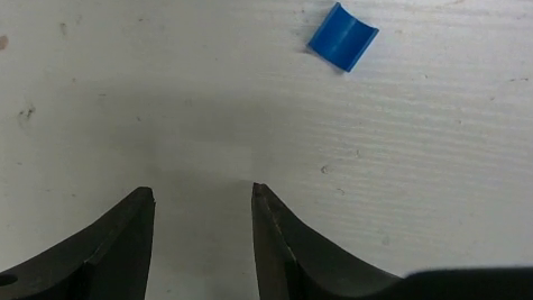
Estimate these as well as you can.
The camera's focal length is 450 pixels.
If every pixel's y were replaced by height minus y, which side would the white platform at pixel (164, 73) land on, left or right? left
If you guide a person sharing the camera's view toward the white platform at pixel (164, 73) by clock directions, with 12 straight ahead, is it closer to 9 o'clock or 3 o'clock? 9 o'clock
